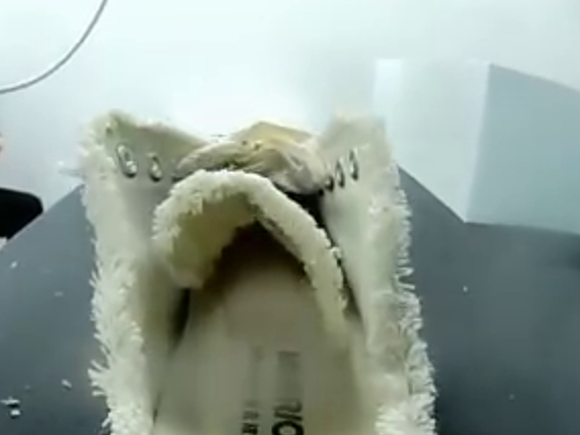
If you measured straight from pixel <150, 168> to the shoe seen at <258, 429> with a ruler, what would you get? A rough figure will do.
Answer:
The real-world distance between pixel <150, 168> and the shoe seen at <258, 429> is approximately 9 cm.
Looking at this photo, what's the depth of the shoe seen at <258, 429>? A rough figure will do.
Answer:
The shoe seen at <258, 429> has a depth from the camera of 10 cm.
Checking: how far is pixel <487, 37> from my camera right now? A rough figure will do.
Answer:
The picture puts pixel <487, 37> at a depth of 142 cm.
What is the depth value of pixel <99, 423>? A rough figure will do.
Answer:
The camera depth at pixel <99, 423> is 13 cm.
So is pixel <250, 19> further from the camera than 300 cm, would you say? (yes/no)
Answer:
no
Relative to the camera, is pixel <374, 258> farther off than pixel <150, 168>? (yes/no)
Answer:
no
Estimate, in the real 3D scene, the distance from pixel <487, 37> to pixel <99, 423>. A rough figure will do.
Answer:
The Euclidean distance from pixel <487, 37> to pixel <99, 423> measures 171 cm.
